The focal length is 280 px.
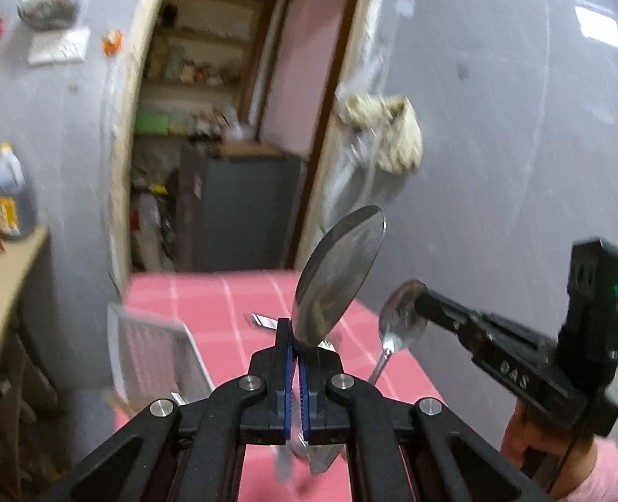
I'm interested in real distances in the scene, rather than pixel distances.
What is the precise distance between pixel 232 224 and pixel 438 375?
1.072 metres

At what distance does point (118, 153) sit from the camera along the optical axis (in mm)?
605

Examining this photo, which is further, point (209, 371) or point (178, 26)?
point (178, 26)

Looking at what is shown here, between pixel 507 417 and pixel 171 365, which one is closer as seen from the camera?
pixel 171 365

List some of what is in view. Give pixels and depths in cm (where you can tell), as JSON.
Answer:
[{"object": "pink checked table", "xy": [229, 301], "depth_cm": 50.7}, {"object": "doorway", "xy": [224, 140]}, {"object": "white perforated utensil holder", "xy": [155, 356], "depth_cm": 25.4}, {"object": "large spoon", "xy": [337, 268], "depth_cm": 9.0}, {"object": "smaller steel spoon", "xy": [401, 317], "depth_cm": 20.4}]

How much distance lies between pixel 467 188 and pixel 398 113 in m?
0.315

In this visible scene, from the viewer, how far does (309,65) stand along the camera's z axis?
1331 millimetres

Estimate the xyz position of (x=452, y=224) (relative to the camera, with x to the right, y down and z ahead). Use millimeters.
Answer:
(421, -76, 756)

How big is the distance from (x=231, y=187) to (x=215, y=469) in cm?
125.1

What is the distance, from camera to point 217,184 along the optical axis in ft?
3.820

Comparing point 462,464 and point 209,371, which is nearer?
point 462,464

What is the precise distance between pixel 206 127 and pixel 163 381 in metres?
1.904

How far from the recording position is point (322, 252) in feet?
0.312

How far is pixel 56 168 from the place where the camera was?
0.502 meters

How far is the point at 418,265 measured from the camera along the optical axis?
0.864 metres

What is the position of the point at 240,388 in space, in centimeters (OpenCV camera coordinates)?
(-2.0, 4.1, 7.6)

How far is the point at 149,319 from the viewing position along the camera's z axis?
23.7 centimetres

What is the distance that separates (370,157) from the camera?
871 mm
